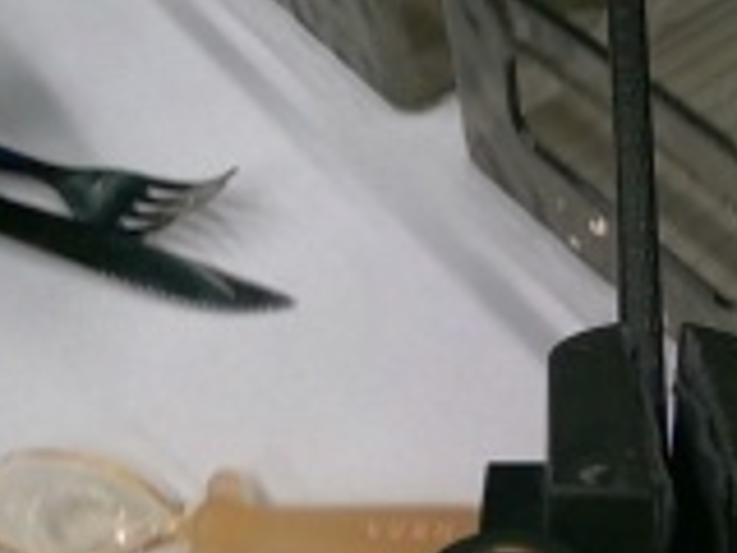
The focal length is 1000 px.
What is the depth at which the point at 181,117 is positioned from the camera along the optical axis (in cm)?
34.3

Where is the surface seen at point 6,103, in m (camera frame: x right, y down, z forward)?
(-0.118, -0.057, 0.365)

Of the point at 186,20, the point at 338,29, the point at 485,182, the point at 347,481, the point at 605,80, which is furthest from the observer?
the point at 186,20

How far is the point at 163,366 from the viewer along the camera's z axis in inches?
10.96

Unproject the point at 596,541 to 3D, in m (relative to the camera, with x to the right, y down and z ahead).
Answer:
(0.016, 0.019, 0.069)

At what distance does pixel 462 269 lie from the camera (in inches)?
10.91

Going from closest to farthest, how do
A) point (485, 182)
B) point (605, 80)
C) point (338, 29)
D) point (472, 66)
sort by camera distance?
point (605, 80)
point (472, 66)
point (485, 182)
point (338, 29)

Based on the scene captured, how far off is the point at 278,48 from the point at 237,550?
0.19m

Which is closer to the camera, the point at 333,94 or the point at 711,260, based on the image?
the point at 711,260

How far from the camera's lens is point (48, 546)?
0.820 ft

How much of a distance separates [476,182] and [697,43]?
9.1 cm

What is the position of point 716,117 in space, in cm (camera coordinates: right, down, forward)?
(10.6, -4.9, 29.4)

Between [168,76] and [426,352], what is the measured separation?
15.3cm

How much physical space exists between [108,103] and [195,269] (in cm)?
9.0

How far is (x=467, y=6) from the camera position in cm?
24.8

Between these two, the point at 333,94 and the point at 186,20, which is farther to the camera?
the point at 186,20

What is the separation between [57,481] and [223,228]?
86 mm

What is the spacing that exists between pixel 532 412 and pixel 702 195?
0.235 feet

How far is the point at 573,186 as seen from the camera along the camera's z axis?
0.25 m

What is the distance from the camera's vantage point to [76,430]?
27.1cm

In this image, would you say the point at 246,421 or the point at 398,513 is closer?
the point at 398,513

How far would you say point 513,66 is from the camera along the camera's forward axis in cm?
24.5

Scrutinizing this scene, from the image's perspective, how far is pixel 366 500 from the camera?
0.784 feet
